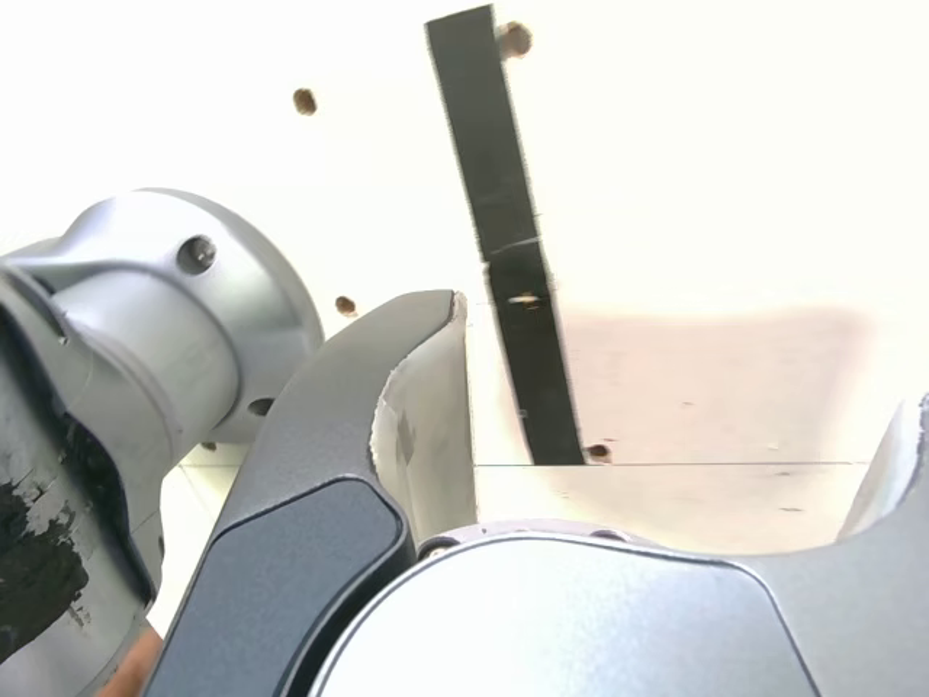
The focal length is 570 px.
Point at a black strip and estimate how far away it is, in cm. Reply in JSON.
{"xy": [462, 39], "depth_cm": 14.6}
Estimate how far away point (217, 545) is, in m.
0.07
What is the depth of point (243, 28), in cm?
15.9
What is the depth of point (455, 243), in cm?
17.6
